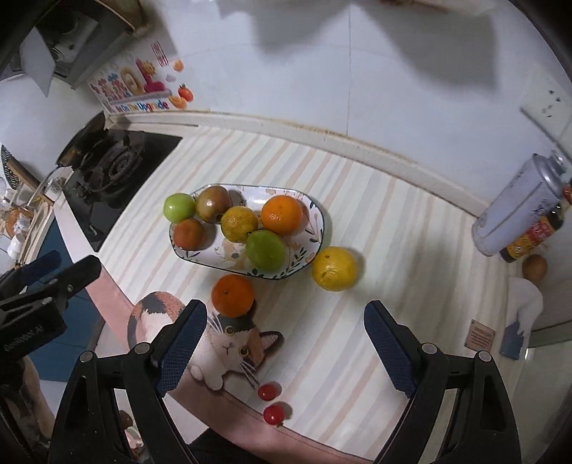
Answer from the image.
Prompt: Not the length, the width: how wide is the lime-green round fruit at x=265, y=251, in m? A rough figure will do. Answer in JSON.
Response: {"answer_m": 0.06}

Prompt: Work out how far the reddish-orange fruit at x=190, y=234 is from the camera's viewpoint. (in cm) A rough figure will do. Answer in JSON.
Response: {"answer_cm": 33}

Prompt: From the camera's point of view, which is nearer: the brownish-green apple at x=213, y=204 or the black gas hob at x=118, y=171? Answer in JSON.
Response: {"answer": "brownish-green apple"}

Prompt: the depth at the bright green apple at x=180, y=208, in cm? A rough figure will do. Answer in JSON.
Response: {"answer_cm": 35}

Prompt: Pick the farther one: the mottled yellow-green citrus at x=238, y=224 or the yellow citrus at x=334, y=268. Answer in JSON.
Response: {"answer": "mottled yellow-green citrus"}

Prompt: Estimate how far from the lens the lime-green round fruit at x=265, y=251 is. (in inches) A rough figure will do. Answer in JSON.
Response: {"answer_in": 12}

